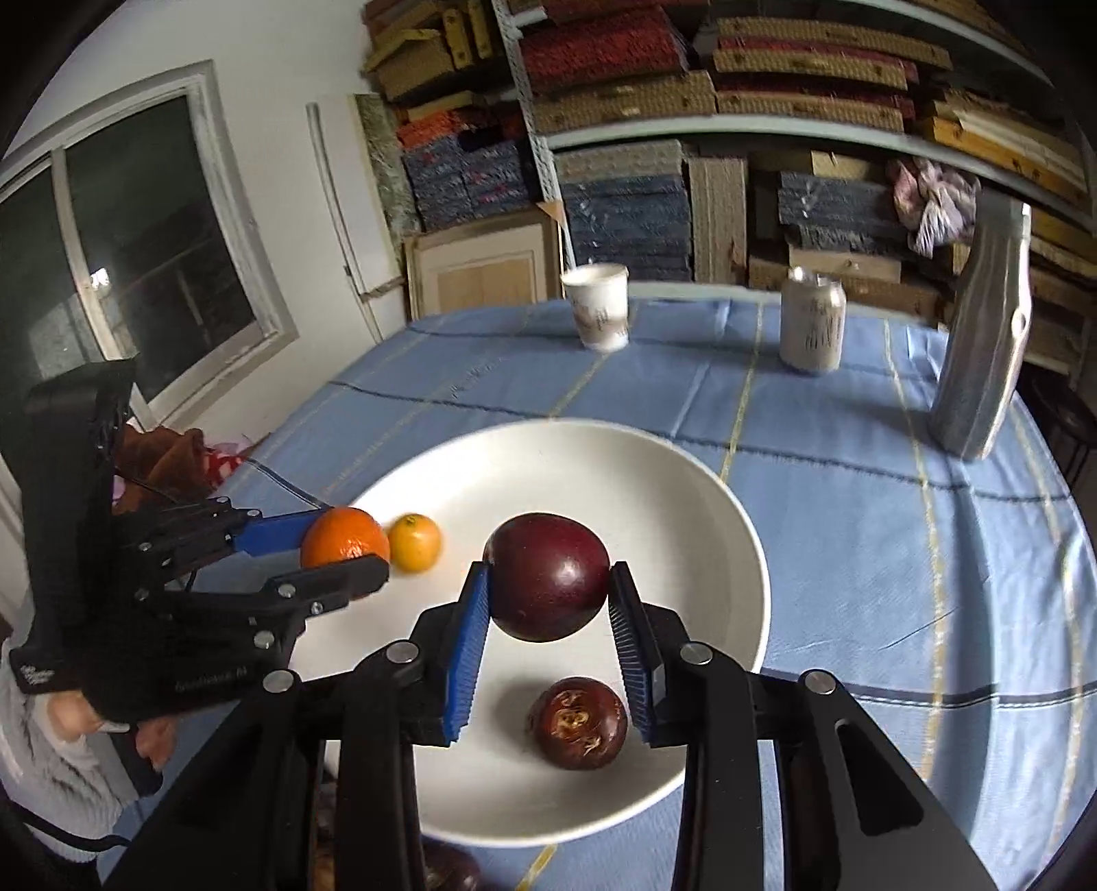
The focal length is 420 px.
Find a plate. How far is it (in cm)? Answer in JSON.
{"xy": [707, 521], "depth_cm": 21.5}
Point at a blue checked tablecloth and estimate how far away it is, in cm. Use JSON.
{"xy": [892, 549], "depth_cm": 19.2}
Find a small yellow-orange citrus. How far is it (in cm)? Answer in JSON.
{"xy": [413, 542], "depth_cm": 23.0}
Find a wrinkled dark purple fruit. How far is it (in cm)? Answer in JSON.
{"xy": [578, 713], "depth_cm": 14.8}
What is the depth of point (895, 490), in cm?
22.2
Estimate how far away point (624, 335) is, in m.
0.448
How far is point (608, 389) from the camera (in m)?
0.387
